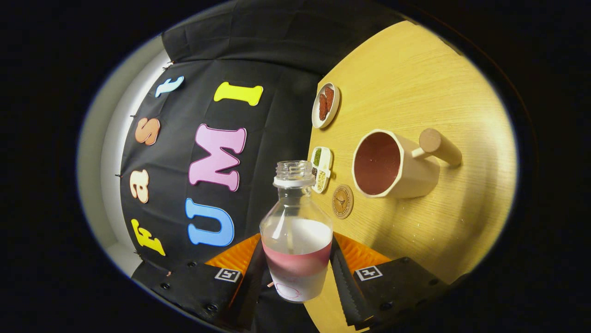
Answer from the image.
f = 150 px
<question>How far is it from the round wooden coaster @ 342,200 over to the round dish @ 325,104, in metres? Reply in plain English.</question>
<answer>The vector from the round wooden coaster @ 342,200 to the round dish @ 325,104 has a length of 0.467 metres.</answer>
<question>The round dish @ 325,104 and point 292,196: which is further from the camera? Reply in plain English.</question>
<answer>Comparing the round dish @ 325,104 with point 292,196, the object at greater depth is the round dish @ 325,104.</answer>
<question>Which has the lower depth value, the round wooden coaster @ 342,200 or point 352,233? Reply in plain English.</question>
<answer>Looking at the round wooden coaster @ 342,200 and point 352,233, what sits nearer the lens is point 352,233.</answer>
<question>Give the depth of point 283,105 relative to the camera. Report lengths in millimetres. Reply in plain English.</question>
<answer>From the viewpoint of this photo, point 283,105 is 775 millimetres away.</answer>
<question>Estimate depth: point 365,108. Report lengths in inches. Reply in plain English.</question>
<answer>From where the picture was taken, point 365,108 is about 14.7 inches away.</answer>
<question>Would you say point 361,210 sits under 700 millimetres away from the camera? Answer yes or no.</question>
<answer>Yes.</answer>
